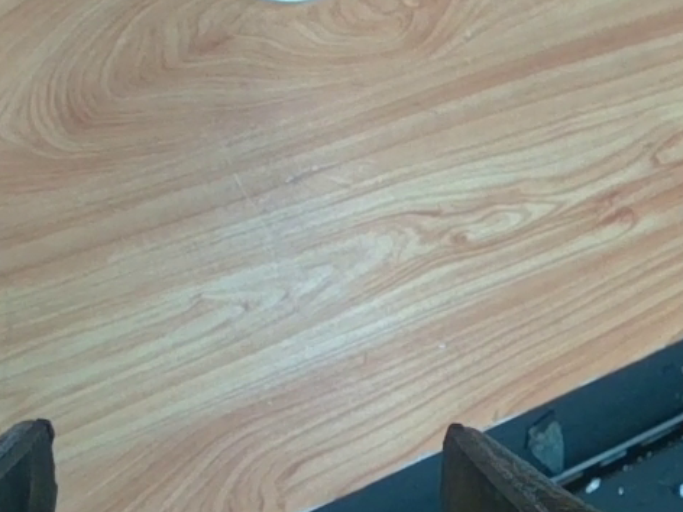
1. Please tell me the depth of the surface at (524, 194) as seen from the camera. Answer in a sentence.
Measured from the camera, the surface at (524, 194) is 377mm away.
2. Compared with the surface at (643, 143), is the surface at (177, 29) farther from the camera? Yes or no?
no
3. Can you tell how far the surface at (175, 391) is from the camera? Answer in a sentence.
Measured from the camera, the surface at (175, 391) is 328mm away.
